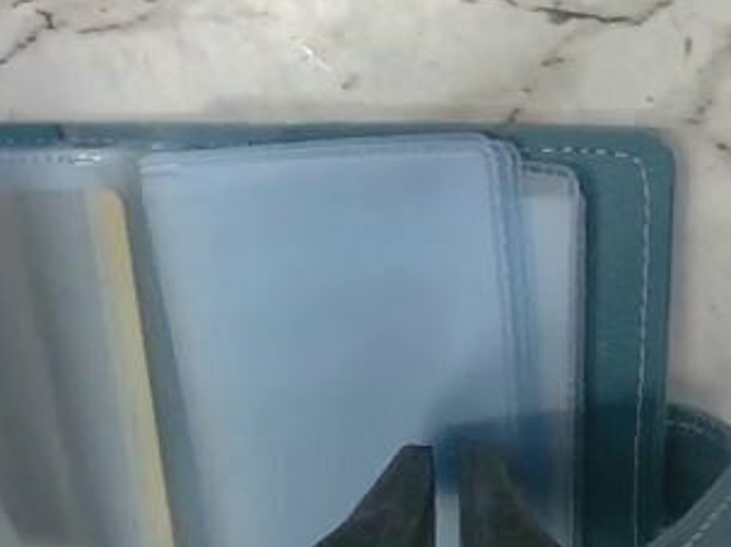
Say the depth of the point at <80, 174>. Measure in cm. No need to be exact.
16 cm
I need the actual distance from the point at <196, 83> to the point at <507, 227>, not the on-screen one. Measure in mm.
57 mm
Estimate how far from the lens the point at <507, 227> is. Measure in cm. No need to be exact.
13 cm
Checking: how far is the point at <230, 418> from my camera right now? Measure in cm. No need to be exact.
16 cm
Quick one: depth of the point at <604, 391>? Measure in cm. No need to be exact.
13 cm
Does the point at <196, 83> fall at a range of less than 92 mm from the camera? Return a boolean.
false
